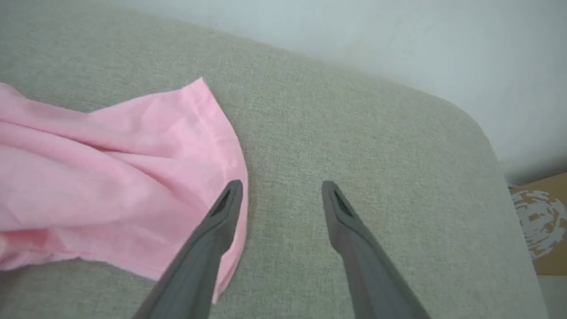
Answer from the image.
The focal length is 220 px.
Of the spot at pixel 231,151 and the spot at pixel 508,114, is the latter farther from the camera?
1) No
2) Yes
2
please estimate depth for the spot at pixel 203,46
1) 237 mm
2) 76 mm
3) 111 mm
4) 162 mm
1
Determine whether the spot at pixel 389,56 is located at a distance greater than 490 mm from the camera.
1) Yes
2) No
2
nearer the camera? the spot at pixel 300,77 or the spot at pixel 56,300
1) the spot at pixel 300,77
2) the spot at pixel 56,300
2
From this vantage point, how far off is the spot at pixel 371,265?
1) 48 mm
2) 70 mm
2
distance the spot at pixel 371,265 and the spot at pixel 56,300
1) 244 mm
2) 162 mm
2
